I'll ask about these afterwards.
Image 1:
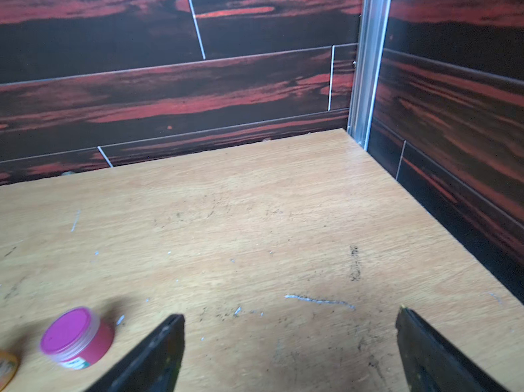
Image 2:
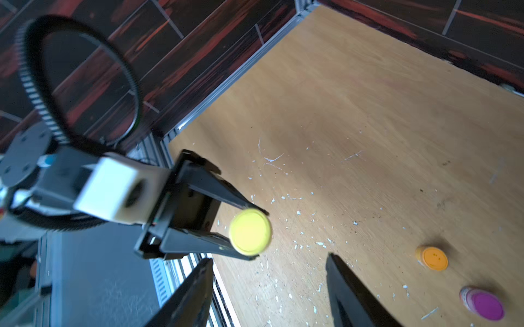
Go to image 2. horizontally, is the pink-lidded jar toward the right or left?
right
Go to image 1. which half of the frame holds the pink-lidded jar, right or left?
left
